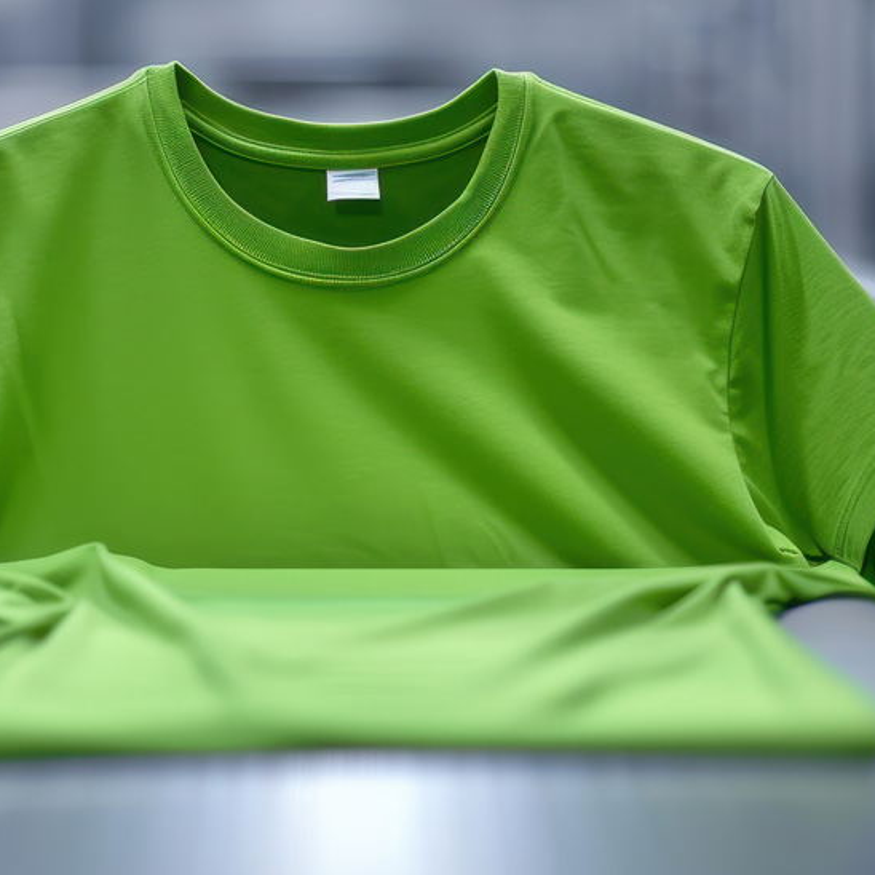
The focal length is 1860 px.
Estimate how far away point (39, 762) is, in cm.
73.6
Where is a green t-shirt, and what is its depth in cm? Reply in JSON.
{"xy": [339, 409], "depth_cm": 95.9}
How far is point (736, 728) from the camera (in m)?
0.74
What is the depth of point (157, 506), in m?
0.95
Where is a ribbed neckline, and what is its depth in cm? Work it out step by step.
Location: (334, 150)
Edge pixels: (165, 163), (510, 178)
Size in the image = √((510 − 165)² + (178 − 163)²) = 345 px
True size ≈ 18.3 cm
Depth = focal length × true size / size in the image = 1860 × 18.3 / 345 = 98.7 cm
